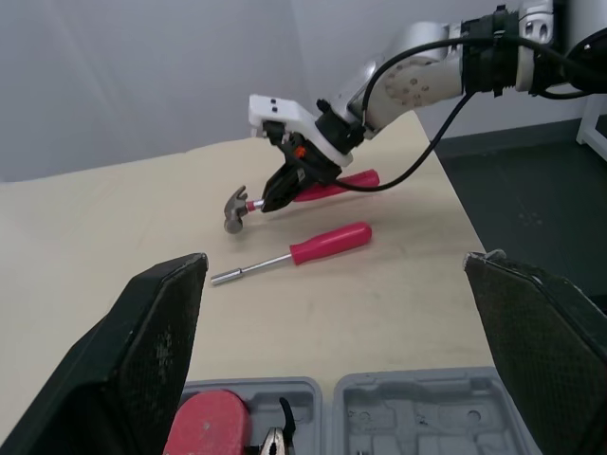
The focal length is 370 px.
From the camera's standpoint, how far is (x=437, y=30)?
281 millimetres

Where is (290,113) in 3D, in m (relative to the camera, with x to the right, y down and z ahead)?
(-0.014, -0.105, 0.343)

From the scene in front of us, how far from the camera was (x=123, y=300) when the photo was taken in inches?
2.72

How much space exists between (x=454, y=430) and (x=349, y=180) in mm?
263

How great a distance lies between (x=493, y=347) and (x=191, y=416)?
9.39 inches

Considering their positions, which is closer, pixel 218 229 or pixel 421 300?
pixel 421 300

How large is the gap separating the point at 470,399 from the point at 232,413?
6.29 inches

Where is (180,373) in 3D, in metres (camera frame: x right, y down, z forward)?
(-0.027, 0.031, 0.079)

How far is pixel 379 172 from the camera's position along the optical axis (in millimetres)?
457

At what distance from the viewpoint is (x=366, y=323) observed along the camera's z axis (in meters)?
0.308

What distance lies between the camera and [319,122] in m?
0.352

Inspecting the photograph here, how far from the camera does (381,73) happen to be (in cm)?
29.8

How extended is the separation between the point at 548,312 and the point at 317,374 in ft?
0.778

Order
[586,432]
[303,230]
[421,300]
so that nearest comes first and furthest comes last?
[586,432] < [421,300] < [303,230]

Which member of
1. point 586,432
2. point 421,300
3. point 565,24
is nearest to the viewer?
point 586,432

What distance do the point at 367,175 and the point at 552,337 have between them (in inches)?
14.22

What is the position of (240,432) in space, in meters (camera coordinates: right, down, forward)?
(-0.044, 0.137, 0.248)

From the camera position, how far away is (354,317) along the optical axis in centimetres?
31.6

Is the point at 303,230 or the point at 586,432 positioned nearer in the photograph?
the point at 586,432

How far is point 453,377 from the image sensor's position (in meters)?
0.246

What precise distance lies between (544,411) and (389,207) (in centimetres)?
34.9

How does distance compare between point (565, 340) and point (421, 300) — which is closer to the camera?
point (565, 340)

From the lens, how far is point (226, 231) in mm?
442
